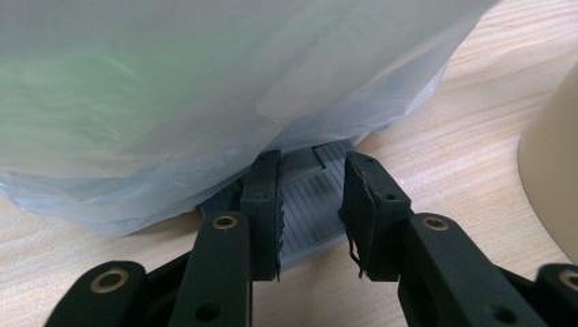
3D dist point <218, 226> to the ribbed grey pedal seen at <307, 220>: 5.0 cm
measured depth of the ribbed grey pedal seen at <307, 220>: 11.4 cm
est. distance point <381, 281> to point <265, 315>: 4.6 cm
depth at point <265, 315>: 10.6 cm
point <75, 255> camera range: 11.8 cm
depth of point <218, 226>: 7.1 cm
point <555, 83> farther than point <532, 230> by: 6.1 cm
